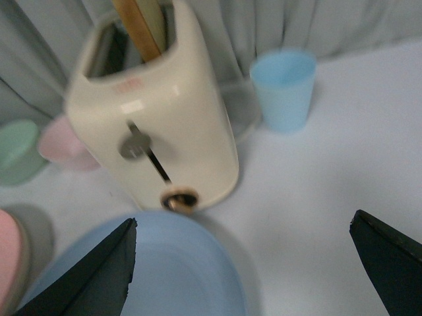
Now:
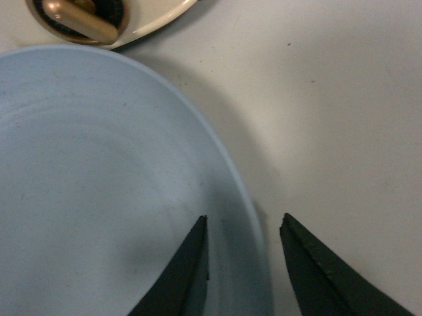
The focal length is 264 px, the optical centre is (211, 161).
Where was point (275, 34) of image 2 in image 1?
[263, 211]
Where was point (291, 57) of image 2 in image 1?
[270, 224]
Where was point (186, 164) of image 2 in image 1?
[216, 275]
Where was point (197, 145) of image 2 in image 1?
[222, 266]
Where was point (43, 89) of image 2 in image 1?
[148, 228]
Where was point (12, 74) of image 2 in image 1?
[137, 220]
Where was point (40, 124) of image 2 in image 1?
[142, 245]
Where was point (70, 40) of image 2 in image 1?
[169, 210]
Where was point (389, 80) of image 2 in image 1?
[315, 241]
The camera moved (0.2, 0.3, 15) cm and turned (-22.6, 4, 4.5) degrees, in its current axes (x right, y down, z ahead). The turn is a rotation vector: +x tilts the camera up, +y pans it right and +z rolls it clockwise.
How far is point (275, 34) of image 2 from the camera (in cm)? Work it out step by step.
Match in image 1: (263, 211)
Lens distortion: small
Without the rotation = (263, 211) rotated by (22.6, -4, -4.5) degrees = (244, 102)
Disparity in y = 102 - 34 = 68 px
Pixels from centre = 102 - 161 = -59 px
Depth = (focal length × move down - pixels from centre × move ahead) / disparity = (264 × 0.3 - (-59) × 15) / 68 = (79.2 - (-885)) / 68 = 964.2 / 68 = 14.2 cm
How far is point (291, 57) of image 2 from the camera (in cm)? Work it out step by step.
Match in image 1: (270, 224)
Lens distortion: small
Without the rotation = (270, 224) rotated by (22.6, -4, -4.5) degrees = (251, 114)
Disparity in y = 114 - 57 = 57 px
Pixels from centre = 114 - 161 = -47 px
Depth = (focal length × move down - pixels from centre × move ahead) / disparity = (264 × 0.3 - (-47) × 15) / 57 = (79.2 - (-705)) / 57 = 784.2 / 57 = 13.8 cm
